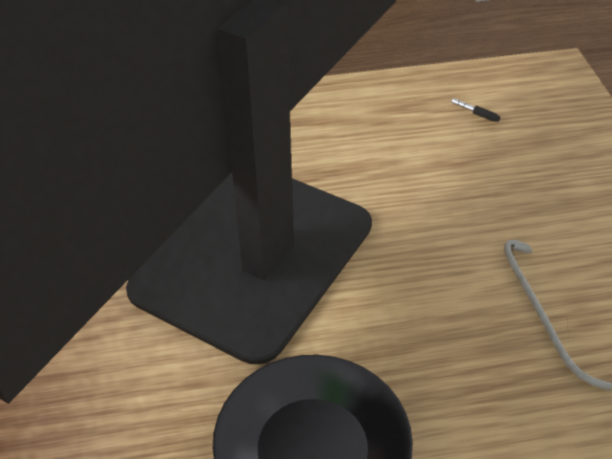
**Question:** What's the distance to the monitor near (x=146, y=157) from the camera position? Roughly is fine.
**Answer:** ~566 mm.

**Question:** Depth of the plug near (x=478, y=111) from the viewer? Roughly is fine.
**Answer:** ~943 mm.

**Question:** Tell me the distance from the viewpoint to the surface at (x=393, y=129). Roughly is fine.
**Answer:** ~935 mm.

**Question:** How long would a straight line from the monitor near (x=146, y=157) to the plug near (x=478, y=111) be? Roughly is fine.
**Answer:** ~499 mm.

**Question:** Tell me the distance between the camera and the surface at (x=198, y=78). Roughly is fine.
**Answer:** ~586 mm.

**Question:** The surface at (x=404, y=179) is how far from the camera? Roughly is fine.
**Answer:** ~877 mm.

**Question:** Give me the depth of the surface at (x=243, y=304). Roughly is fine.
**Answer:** ~749 mm.

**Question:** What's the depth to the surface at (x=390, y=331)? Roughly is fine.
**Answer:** ~739 mm.

